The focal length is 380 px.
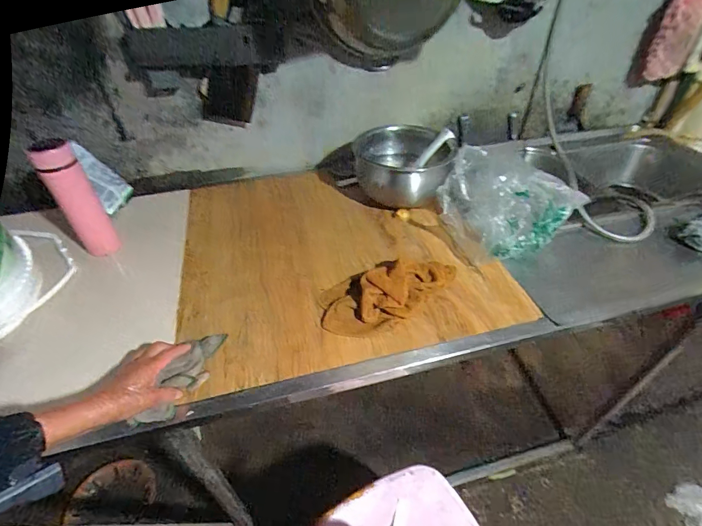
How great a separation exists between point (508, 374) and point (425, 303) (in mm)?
926

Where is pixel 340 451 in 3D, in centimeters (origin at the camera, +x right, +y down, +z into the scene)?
(-3.6, 65.6, 134.0)

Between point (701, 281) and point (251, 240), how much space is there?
0.885 m

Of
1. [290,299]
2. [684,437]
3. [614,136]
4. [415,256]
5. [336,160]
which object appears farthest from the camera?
[684,437]

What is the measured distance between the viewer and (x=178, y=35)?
2.548 feet

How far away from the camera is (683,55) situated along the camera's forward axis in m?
1.142

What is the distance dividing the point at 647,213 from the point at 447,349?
0.606m

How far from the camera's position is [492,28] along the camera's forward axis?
0.778 metres

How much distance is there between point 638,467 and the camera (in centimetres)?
118.8

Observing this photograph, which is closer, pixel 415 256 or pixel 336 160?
pixel 415 256

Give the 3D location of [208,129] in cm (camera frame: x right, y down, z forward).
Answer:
(-35.0, -32.6, 94.1)

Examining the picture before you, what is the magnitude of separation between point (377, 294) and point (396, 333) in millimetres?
71

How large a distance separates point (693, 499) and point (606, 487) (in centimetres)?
22.1

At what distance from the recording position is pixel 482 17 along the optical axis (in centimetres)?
70.4

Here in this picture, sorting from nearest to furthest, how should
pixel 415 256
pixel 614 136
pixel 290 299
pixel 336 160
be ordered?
pixel 290 299 < pixel 415 256 < pixel 336 160 < pixel 614 136

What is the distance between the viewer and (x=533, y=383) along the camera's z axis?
137.5cm

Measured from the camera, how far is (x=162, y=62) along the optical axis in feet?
2.693

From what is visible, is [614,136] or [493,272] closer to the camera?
[493,272]

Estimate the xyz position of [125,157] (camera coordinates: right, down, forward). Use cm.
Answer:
(-54.8, -25.7, 93.2)

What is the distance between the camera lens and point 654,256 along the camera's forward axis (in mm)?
738

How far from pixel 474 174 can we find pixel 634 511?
110.7 cm

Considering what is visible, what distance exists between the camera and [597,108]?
1.257m
